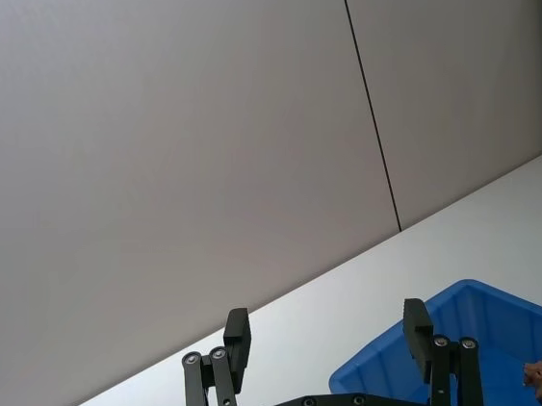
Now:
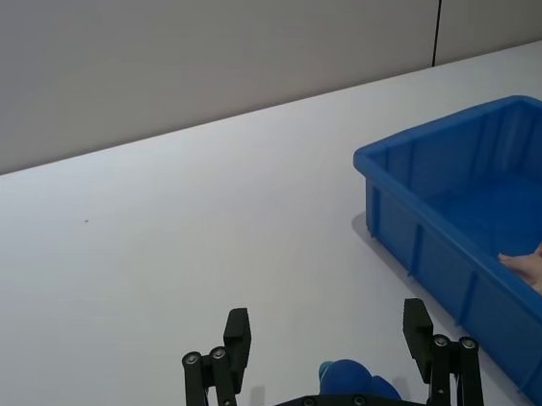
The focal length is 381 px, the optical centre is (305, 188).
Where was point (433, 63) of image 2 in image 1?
[399, 227]
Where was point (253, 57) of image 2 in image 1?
[238, 266]
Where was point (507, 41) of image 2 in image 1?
[459, 191]
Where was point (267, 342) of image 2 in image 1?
out of view
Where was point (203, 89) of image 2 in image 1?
[198, 305]
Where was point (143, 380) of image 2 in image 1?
out of view
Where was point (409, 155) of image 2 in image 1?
[379, 366]
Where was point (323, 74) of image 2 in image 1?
[304, 263]
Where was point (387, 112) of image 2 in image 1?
[365, 291]
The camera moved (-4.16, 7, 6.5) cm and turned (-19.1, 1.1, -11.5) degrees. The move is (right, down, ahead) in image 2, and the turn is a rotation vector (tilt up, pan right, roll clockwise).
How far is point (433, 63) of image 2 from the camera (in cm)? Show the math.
In image 1: (399, 227)
Lens distortion: small
Without the rotation = (399, 227) rotated by (19.1, -1.1, 11.5) degrees = (396, 117)
Disparity in y = 117 − 63 = 54 px
Pixels from centre = 117 − 188 = -71 px
Depth = (focal length × move down − pixels from centre × move ahead) ÷ disparity = (381 × 7 − (-71) × 6.5) ÷ 54 = (2667 − (-461.5)) ÷ 54 = 3128.5 ÷ 54 = 57.9 cm
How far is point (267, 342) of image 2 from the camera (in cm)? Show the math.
In image 1: out of view, so can't triangulate
Depth by eye ≈ 23.1 cm
